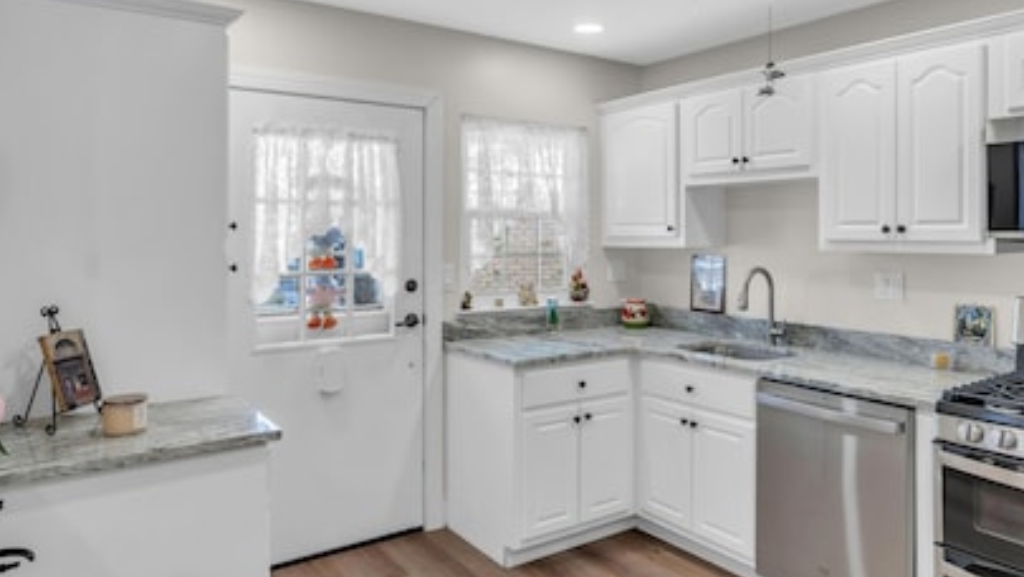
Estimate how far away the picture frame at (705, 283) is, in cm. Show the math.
Edge pixels: (709, 253), (708, 313)
True size: about 32.5 cm
Size in the image = sqrt((709 - 708)^2 + (313 - 253)^2) = 60 px
Focal length: about 760 px
Depth = focal length * true size / size in the image = 760 * 32.5 / 60 = 411.7 cm
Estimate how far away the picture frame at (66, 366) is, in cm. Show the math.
Edge pixels: (58, 330), (80, 409)
True size: about 22.8 cm
Size in the image = sqrt((80 - 58)^2 + (409 - 330)^2) = 82 px
Depth = focal length * true size / size in the image = 760 * 22.8 / 82 = 211.3 cm
